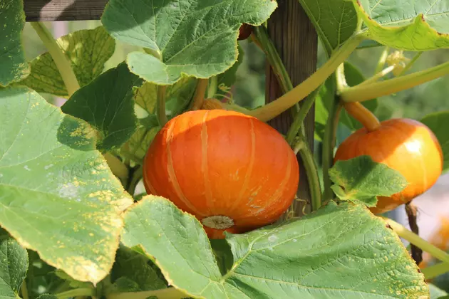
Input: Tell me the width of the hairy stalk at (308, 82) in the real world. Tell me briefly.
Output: In reality, the hairy stalk at (308, 82) is 13 millimeters wide.
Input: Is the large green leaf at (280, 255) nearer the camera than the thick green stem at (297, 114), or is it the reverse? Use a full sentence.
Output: Looking at the large green leaf at (280, 255) and the thick green stem at (297, 114), the camera sits closer to the large green leaf.
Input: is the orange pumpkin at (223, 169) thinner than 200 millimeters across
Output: yes
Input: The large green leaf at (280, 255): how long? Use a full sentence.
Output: The physical length of the large green leaf at (280, 255) comes to roughly 282 millimeters.
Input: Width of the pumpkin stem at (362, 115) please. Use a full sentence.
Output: The breadth of the pumpkin stem at (362, 115) is about 19 millimeters.
